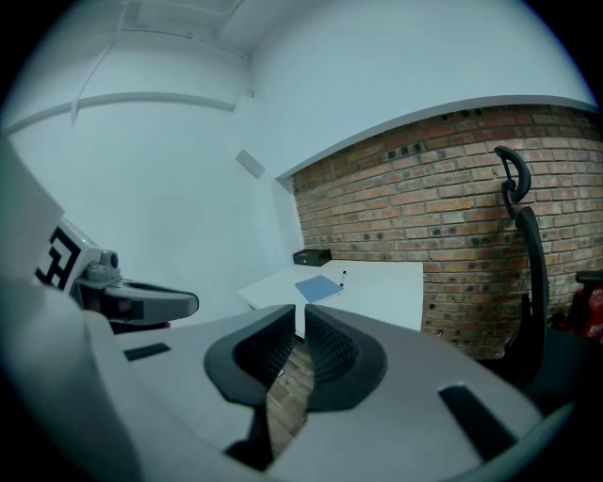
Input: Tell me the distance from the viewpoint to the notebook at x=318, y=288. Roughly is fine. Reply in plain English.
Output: The estimated depth of the notebook at x=318, y=288 from the camera is 60 cm.
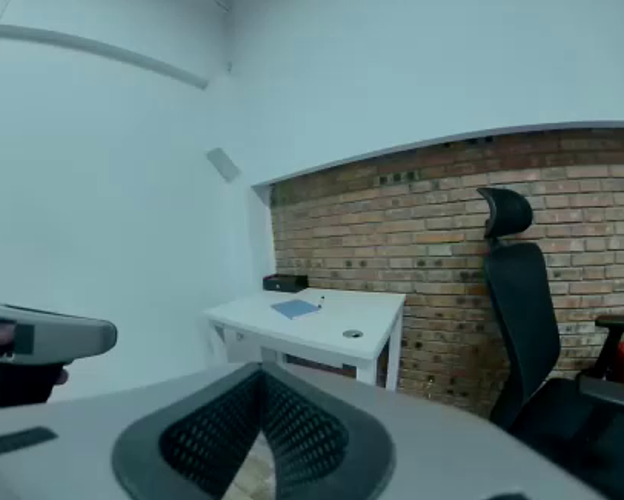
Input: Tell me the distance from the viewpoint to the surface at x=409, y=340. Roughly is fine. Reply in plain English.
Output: The estimated depth of the surface at x=409, y=340 from the camera is 113 cm.
